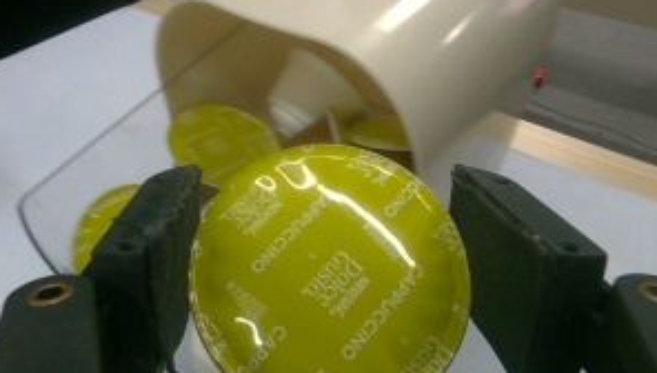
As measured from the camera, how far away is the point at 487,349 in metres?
0.308

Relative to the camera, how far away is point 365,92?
0.723 feet

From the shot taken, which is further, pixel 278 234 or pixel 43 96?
pixel 43 96

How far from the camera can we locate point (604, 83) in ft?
5.828

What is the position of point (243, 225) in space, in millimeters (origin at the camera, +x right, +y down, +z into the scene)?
(-16, 7, 89)

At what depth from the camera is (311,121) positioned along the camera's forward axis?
22.1 cm

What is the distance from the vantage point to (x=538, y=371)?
3.13 inches

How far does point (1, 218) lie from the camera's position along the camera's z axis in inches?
13.99

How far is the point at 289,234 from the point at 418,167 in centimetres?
6.9

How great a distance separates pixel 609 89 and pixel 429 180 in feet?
6.140

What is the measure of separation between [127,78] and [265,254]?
479 millimetres

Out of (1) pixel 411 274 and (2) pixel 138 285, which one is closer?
(2) pixel 138 285

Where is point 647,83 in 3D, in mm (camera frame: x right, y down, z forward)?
(1114, -366, 1792)

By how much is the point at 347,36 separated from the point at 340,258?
0.262 feet

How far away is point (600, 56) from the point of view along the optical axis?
75.16 inches

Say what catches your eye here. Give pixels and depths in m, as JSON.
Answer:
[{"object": "yellow-lidded cappuccino capsule", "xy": [327, 285], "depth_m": 0.087}]

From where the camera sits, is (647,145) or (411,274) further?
(647,145)

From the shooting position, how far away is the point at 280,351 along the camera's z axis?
3.28 inches
